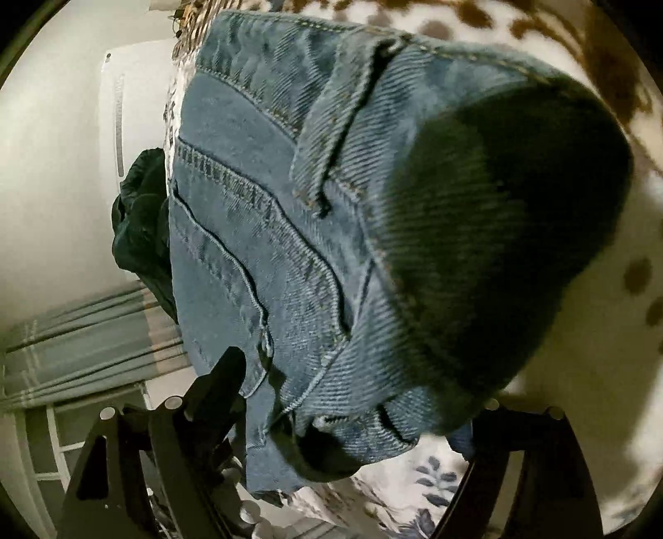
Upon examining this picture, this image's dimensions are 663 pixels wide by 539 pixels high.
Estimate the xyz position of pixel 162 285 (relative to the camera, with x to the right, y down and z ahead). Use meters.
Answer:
(-1.199, 0.030, 1.588)

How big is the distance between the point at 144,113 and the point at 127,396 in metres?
2.763

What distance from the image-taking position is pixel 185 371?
7.280 ft

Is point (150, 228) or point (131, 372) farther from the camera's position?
point (131, 372)

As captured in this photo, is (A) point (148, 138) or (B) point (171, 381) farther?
(B) point (171, 381)

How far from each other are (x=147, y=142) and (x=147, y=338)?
6.546 feet

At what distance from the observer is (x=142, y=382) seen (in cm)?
198.1

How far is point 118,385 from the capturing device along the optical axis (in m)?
1.770

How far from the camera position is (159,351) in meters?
2.188

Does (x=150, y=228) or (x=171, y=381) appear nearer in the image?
(x=150, y=228)

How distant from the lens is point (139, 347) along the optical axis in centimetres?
211.4

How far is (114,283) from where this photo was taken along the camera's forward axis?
2.363 metres

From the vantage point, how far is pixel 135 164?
152.3cm

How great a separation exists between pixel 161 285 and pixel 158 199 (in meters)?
0.629

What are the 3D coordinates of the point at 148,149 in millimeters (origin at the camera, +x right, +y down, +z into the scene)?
(-1657, -1233, 1699)

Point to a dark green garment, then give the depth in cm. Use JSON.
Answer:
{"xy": [140, 215], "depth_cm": 126.8}

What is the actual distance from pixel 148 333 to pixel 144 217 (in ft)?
5.229

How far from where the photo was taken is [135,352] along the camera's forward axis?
2.057 metres
